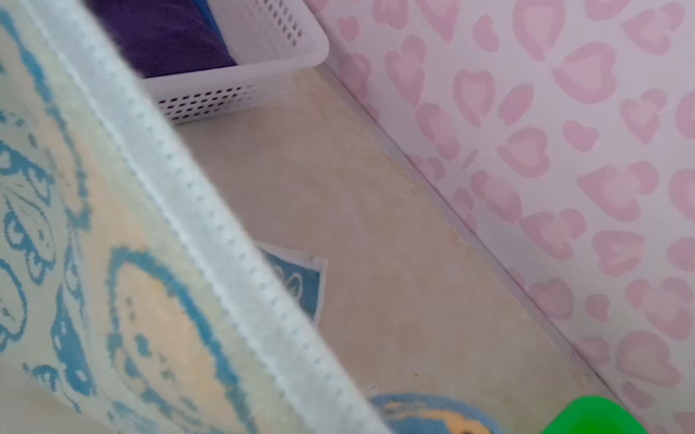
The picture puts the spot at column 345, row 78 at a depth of 67.6cm.
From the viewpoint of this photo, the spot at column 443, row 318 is 52.7cm away.
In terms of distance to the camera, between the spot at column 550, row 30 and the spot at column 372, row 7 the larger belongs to the spot at column 372, row 7.
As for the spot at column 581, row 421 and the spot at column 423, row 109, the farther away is the spot at column 423, row 109.
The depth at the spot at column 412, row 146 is 64.3cm.
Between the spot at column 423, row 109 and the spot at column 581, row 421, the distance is 37.3cm.
